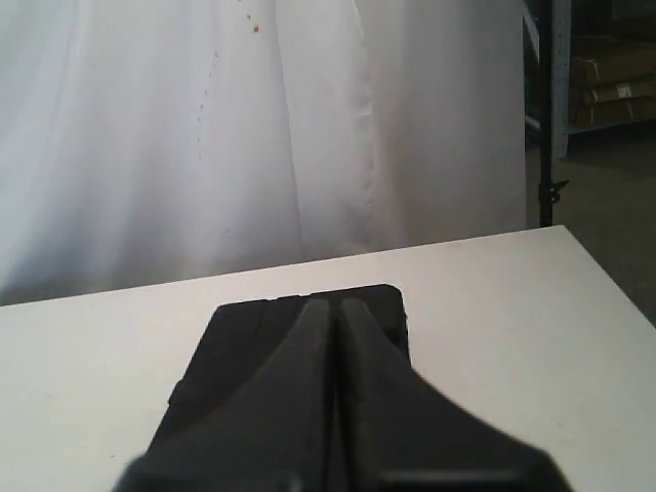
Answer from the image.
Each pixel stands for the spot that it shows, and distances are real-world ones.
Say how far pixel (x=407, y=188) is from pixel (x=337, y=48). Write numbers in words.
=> Twenty-six centimetres
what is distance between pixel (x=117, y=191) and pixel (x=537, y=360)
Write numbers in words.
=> Seventy centimetres
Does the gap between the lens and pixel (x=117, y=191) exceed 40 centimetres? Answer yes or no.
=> Yes
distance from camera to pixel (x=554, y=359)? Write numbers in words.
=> Forty-nine centimetres
